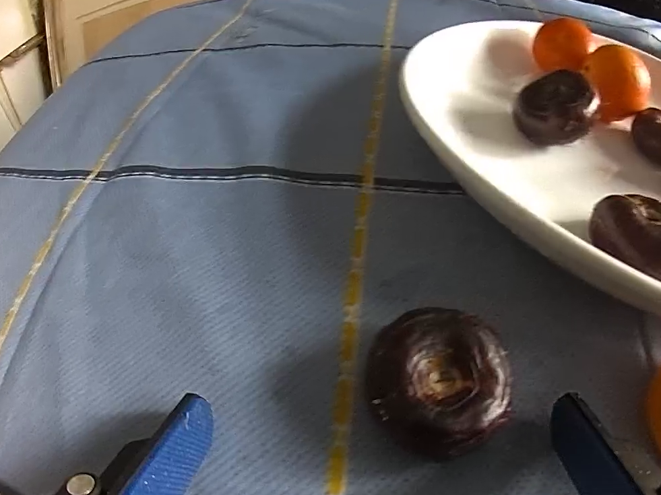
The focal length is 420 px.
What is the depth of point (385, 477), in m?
0.107
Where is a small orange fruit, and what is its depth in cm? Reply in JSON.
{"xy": [613, 69], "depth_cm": 18.1}
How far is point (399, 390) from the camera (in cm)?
10.4
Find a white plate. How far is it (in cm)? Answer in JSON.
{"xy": [463, 75], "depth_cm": 21.5}
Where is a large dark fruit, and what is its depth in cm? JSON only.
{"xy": [437, 376], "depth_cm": 10.6}
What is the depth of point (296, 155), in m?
0.190
